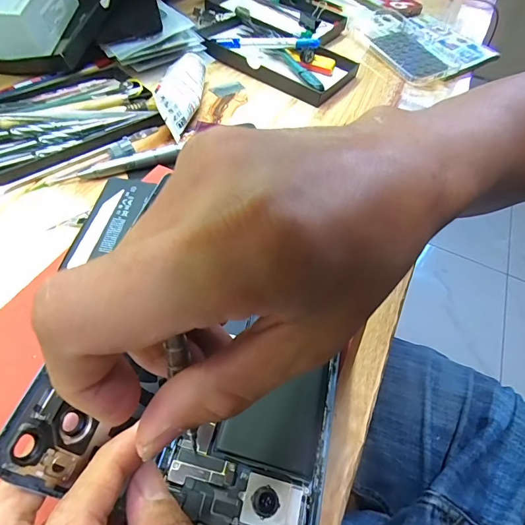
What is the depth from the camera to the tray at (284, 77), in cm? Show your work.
Edge pixels: (213, 26), (346, 84)
Actual size parallel to the image plane: about 17.0 cm
Size in the image = sqrt((346 - 213)^2 + (84 - 26)^2) = 145 px
Focal length: about 370 px
Depth = focal length * actual size / size in the image = 370 * 17.0 / 145 = 43.4 cm
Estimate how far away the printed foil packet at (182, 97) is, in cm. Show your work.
Edge pixels: (202, 59), (164, 123)
Actual size parallel to the image plane: about 7.1 cm
Size in the image = sqrt((202 - 164)^2 + (123 - 59)^2) = 74 px
Depth = focal length * actual size / size in the image = 370 * 7.1 / 74 = 35.5 cm
